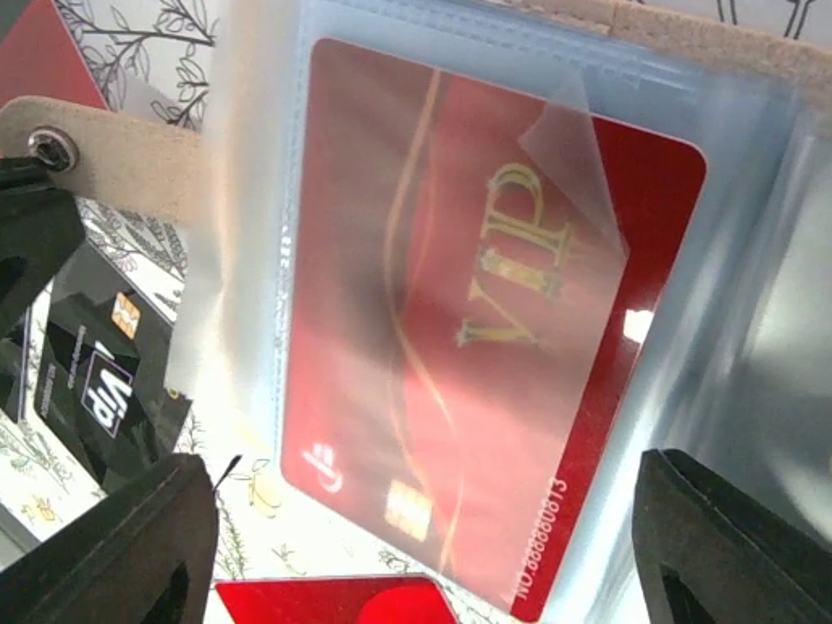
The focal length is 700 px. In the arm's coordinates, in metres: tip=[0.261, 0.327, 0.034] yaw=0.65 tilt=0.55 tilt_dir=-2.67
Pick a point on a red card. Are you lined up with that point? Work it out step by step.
Red card: pixel (474, 301)
Spot straight below the gripper: (479, 437)
Offset right in the picture ≈ 0.000 m
Offset up in the picture ≈ 0.023 m
Picture right, in the arm's axes = (cos(yaw), sin(yaw)) = (cos(0.65), sin(0.65)) = (0.796, 0.605)
Picture up, in the arm's axes = (-sin(yaw), cos(yaw)) = (-0.605, 0.796)
Move = offset right · picture right + offset up · picture up = 0.000 · (0.796, 0.605) + 0.023 · (-0.605, 0.796) = (-0.014, 0.018) m
New position = tip + move = (0.261, 0.327) + (-0.014, 0.018) = (0.247, 0.345) m
Distance to move = √((-0.014)² + 0.018²) = 0.023 m
Lined up (within 0.02 m)? 0.023 ≥ 0.02, so no
